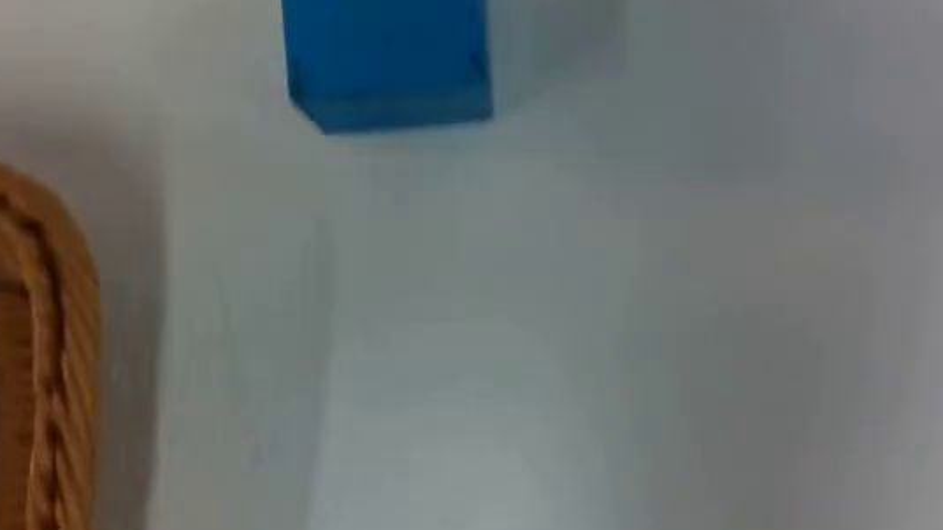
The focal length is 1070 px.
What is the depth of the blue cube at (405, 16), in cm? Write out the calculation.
Physical size: about 5.0 cm
Edges: (283, 24), (485, 11)
Size in pixels = sqrt((485 - 283)^2 + (24 - 11)^2) = 202 px
Distance = focal length * physical size / size in pixels = 1070 * 5.0 / 202 = 26.5 cm
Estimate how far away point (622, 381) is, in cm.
30.2
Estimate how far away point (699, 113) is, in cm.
30.0
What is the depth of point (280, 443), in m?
0.32
